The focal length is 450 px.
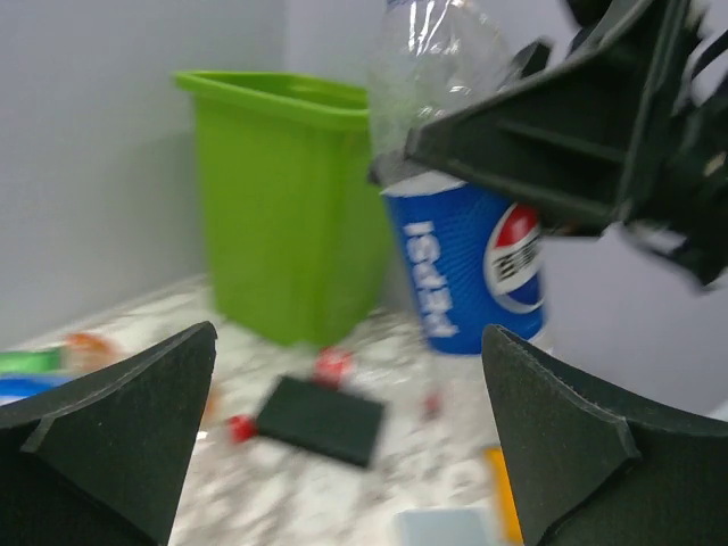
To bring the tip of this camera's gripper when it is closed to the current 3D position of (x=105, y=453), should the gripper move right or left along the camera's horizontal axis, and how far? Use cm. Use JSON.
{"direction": "left", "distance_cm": 4.5}

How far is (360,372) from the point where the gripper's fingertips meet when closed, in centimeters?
55.8

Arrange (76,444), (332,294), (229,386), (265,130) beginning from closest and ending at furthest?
(76,444) → (265,130) → (229,386) → (332,294)

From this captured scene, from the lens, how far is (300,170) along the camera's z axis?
1.768 ft

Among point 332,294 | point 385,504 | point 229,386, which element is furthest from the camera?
point 332,294

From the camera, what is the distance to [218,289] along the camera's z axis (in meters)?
0.710

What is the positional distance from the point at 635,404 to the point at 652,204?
0.156 meters

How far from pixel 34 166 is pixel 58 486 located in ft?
2.174

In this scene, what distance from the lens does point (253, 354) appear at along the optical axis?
683 mm

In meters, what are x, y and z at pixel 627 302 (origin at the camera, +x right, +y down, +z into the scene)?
(0.392, 0.035, 0.668)

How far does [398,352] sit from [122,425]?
2.228 feet

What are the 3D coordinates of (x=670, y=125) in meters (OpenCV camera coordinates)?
(0.123, -0.062, 0.179)

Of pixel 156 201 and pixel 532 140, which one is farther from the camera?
pixel 156 201

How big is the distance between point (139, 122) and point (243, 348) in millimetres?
383

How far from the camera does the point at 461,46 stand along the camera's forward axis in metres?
0.161

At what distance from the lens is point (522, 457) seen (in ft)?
0.361

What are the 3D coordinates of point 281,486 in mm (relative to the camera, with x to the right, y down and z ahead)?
(-97, 233, 498)

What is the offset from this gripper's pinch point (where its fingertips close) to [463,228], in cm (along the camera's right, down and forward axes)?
(4.4, -3.8, 2.4)

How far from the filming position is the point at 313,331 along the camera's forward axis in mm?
680

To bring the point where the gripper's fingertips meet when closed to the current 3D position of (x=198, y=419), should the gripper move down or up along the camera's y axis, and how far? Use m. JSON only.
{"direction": "down", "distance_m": 0.024}

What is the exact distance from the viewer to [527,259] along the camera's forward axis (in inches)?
7.17

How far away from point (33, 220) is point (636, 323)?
2.896ft

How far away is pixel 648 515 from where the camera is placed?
6.4cm

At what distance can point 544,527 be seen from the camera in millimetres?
97

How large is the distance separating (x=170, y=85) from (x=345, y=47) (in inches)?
11.78

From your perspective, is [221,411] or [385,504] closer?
[385,504]

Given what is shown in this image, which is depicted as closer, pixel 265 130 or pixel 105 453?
pixel 105 453
